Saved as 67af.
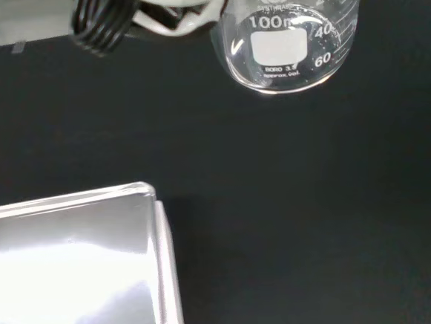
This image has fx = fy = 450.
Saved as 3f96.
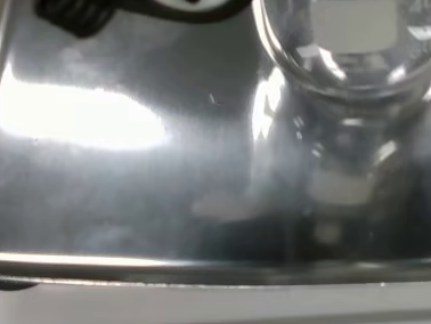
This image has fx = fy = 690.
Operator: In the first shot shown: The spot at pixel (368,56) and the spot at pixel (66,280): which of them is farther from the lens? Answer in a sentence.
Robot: The spot at pixel (368,56) is further.
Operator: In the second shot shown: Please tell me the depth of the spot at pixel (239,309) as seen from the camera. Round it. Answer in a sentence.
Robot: The depth is 15 cm.
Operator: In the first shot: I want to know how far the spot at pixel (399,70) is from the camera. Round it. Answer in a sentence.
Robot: The depth is 58 cm.
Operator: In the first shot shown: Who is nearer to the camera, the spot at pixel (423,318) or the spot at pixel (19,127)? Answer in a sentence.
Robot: The spot at pixel (423,318) is nearer.
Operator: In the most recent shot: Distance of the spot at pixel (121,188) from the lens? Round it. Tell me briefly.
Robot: About 15 cm.
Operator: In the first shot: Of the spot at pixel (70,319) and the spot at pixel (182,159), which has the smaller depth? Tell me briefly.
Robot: Looks like the spot at pixel (70,319).
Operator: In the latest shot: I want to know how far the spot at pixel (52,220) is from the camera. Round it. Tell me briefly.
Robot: Depth: 15 cm.
